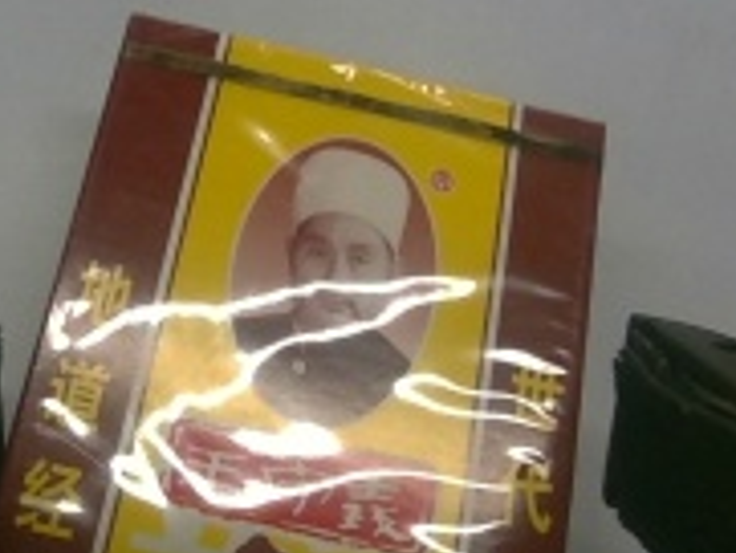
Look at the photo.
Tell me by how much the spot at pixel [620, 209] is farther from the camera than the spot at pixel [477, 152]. 35 millimeters
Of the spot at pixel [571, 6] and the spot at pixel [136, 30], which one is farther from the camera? The spot at pixel [571, 6]
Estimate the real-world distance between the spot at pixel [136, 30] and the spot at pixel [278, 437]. 50 millimeters
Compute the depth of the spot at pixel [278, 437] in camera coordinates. 90 millimeters
